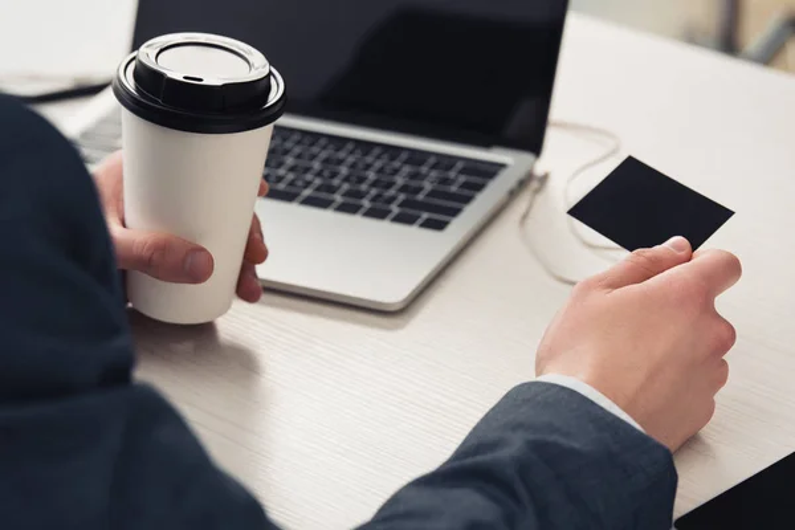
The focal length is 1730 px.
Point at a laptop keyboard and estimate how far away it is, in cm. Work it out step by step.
Pixel: (350, 175)
Endpoints: (80, 139), (477, 191)
Apparent size = √((477 - 80)² + (191 - 139)²) = 400 px
Actual size ≈ 25.6 cm
Depth = focal length × actual size / apparent size = 1730 × 25.6 / 400 = 110.7 cm
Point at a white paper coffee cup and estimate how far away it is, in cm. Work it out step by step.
Pixel: (194, 158)
Endpoints: (186, 322), (202, 33)
Apparent size = √((202 - 186)² + (322 - 33)²) = 289 px
Actual size ≈ 14.9 cm
Depth = focal length × actual size / apparent size = 1730 × 14.9 / 289 = 89.2 cm
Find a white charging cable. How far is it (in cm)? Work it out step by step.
Pixel: (567, 196)
Endpoints: (545, 270), (592, 126)
Apparent size = √((592 - 545)² + (270 - 126)²) = 151 px
Actual size ≈ 10.4 cm
Depth = focal length × actual size / apparent size = 1730 × 10.4 / 151 = 119.2 cm
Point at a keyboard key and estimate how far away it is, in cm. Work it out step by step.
Pixel: (429, 207)
Endpoints: (398, 204), (460, 212)
Apparent size = √((460 - 398)² + (212 - 204)²) = 63 px
Actual size ≈ 3.9 cm
Depth = focal length × actual size / apparent size = 1730 × 3.9 / 63 = 107.1 cm
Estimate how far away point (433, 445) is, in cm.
90.6
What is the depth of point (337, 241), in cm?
104.5
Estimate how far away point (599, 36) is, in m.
1.363
